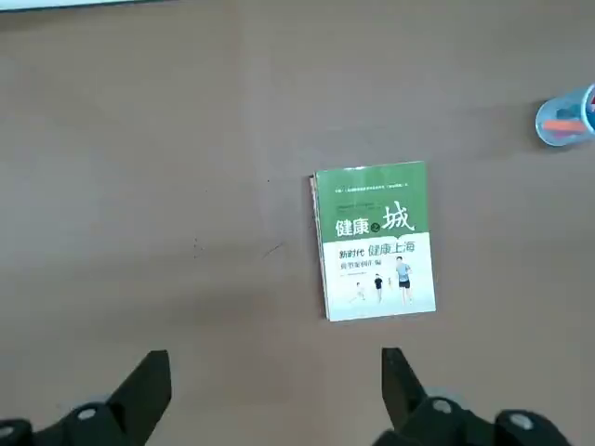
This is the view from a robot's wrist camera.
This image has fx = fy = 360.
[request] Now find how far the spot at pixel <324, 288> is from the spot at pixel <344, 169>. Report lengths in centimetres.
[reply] 19.1 centimeters
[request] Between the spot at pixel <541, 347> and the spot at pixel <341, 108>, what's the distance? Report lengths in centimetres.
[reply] 55.0 centimeters
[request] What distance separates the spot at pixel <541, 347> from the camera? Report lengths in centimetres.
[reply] 63.6 centimeters
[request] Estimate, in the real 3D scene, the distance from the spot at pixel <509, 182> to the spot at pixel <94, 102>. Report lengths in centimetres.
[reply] 70.4 centimeters
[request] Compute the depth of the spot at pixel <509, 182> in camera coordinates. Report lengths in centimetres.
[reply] 61.8 centimeters
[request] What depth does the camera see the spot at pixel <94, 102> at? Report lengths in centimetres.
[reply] 57.4 centimeters
